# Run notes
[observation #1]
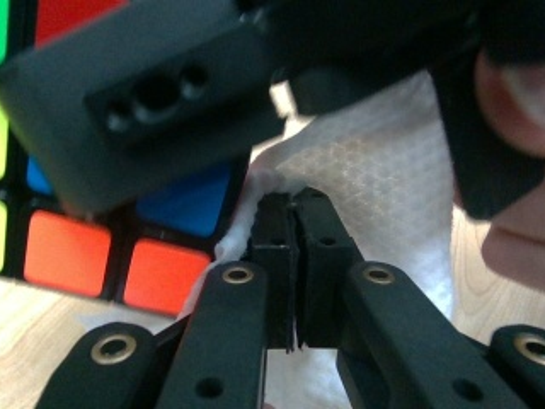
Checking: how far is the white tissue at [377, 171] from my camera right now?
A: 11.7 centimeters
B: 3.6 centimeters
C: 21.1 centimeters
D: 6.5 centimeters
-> A
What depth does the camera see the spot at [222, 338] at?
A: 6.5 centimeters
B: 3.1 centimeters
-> A
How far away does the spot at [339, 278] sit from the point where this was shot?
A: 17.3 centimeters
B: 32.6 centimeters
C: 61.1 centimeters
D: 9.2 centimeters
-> D
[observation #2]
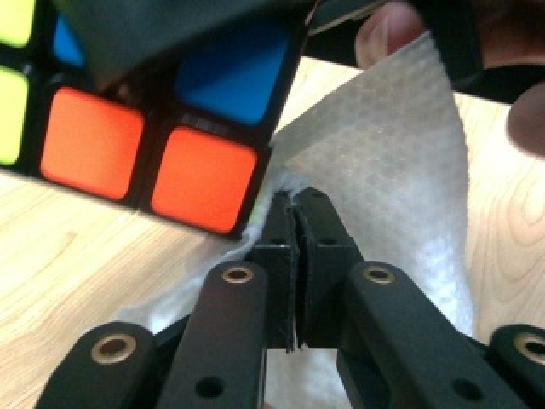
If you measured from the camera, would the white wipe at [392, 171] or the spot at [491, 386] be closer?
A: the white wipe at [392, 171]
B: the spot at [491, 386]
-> B
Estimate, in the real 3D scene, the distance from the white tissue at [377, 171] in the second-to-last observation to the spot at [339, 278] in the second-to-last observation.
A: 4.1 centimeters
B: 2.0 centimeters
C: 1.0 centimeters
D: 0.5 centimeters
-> A
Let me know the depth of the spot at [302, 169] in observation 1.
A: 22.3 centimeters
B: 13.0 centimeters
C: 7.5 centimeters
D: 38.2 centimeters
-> B
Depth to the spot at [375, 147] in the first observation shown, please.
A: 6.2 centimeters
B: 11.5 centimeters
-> B
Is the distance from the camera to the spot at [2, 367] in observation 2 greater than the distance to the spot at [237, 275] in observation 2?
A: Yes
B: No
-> A
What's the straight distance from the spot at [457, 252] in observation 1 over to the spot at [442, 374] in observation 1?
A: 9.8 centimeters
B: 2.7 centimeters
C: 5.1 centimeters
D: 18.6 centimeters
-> D
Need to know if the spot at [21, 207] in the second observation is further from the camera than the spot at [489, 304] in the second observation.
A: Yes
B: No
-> A
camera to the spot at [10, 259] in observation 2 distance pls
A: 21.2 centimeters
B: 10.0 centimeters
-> A
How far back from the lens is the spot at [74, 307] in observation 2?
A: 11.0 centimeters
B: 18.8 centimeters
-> B
